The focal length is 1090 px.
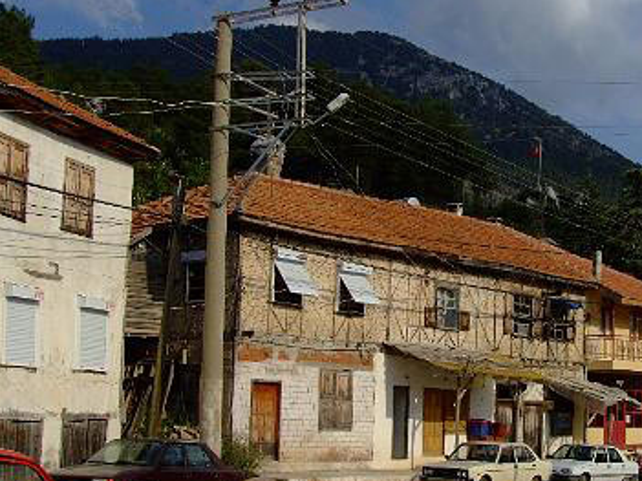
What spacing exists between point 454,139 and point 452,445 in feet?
126

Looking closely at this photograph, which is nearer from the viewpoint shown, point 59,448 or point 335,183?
point 59,448

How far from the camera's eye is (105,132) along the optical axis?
25.8m

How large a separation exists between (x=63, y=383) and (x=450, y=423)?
14.9 meters

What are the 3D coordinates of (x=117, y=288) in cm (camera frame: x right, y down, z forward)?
(-492, 118, 2705)

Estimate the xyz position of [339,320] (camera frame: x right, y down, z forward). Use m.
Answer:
(0.54, 2.38, 32.14)

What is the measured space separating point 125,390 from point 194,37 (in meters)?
18.4

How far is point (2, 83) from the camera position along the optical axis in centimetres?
2254

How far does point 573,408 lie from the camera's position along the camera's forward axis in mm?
41631

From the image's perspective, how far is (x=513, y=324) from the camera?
38.5 metres

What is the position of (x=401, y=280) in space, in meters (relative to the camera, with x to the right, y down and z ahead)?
(2.54, 1.27, 34.27)

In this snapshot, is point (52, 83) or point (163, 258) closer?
point (163, 258)

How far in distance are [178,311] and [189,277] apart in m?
1.05

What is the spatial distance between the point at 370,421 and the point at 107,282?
384 inches

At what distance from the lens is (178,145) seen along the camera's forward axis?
6164cm

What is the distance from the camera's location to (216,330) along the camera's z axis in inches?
937

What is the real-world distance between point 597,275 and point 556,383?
9.68m

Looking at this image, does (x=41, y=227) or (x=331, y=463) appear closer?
(x=41, y=227)

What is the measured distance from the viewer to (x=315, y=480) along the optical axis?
2662cm

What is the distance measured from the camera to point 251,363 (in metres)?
29.6

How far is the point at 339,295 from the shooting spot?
32335 mm

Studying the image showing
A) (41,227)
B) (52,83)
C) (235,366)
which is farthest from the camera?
(52,83)

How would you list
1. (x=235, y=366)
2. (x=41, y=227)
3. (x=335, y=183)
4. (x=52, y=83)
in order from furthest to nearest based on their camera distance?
(x=335, y=183) → (x=52, y=83) → (x=235, y=366) → (x=41, y=227)
